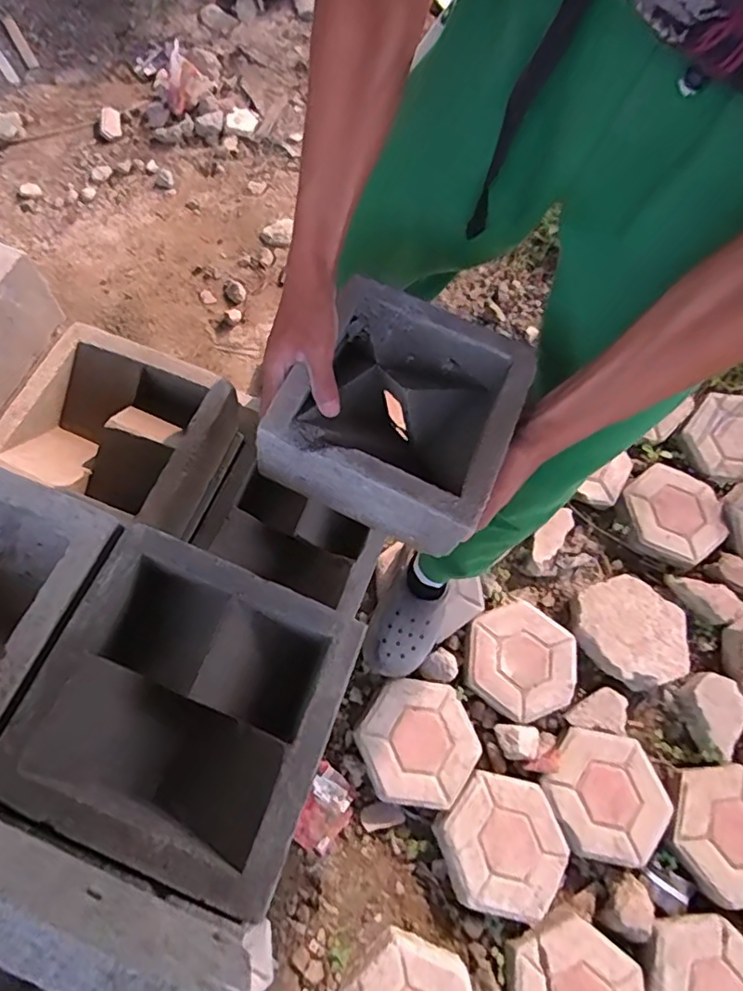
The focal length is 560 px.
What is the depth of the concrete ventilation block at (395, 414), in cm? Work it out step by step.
Endpoints: (289, 370), (503, 461)
Actual size ≈ 22.1 cm
Size in the image = √((503 − 289)² + (461 − 370)²) = 233 px
Distance from the camera = focal length × actual size ÷ size in the image = 560 × 22.1 ÷ 233 = 53.1 cm
